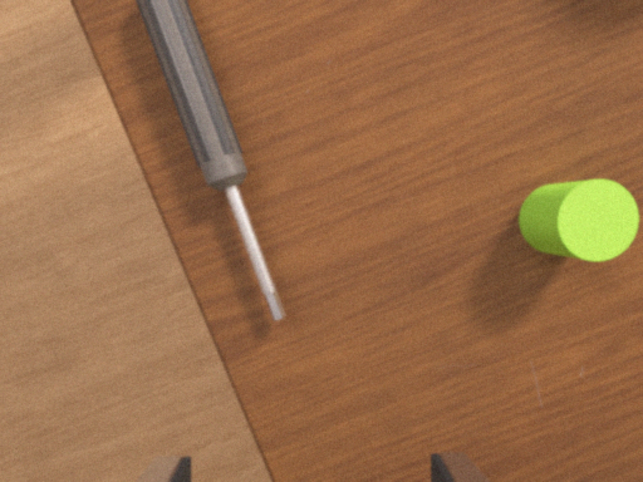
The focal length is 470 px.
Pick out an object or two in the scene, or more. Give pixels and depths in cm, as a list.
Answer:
- cap (580, 219): 14.6 cm
- screwdriver (205, 119): 15.3 cm

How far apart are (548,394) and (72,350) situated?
83.4cm

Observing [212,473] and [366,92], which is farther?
[212,473]

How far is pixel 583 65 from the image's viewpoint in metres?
0.17

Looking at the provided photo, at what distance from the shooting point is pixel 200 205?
170 mm

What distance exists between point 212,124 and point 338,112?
0.04 m

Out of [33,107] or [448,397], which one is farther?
[33,107]

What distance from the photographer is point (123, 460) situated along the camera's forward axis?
832 millimetres

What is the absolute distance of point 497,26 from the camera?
0.17 meters

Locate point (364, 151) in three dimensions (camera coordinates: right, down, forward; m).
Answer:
(0.016, -0.033, 0.170)

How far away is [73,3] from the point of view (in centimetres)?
16.5

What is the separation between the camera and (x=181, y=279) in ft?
2.67

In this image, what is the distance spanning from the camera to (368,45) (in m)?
0.17

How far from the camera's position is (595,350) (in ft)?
0.58

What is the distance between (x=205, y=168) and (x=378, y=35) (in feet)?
0.26

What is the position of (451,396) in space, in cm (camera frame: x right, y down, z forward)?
(4.9, 5.9, 17.7)

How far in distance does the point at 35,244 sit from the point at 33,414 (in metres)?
0.30
